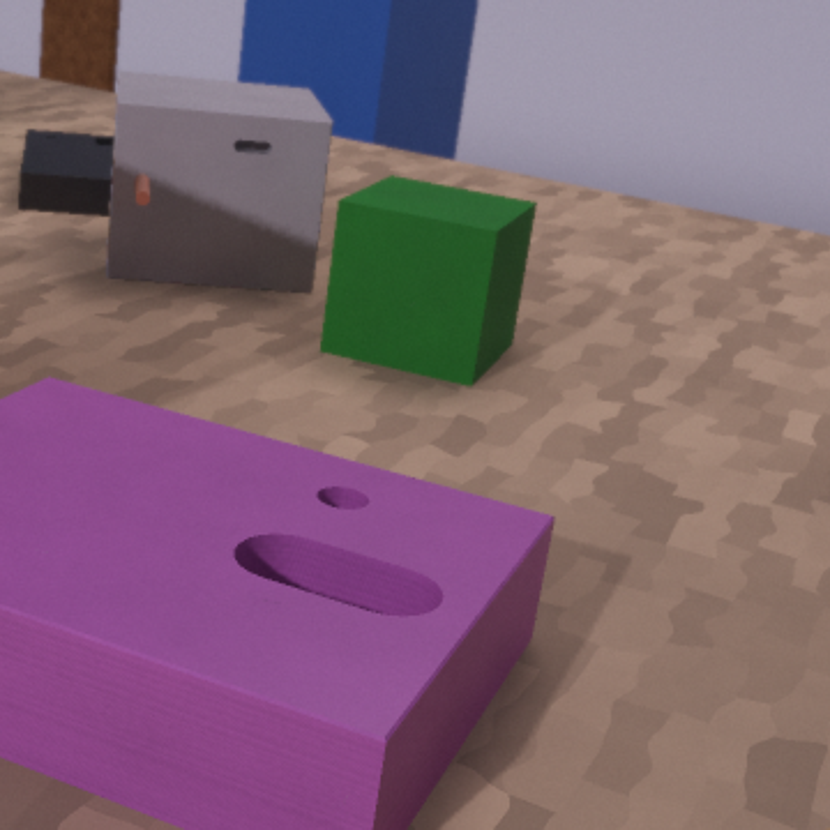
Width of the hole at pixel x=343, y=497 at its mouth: 1.1 centimetres
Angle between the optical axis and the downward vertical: 70 deg
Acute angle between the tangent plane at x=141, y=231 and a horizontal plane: 90 deg
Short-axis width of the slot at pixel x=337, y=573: 1.9 centimetres
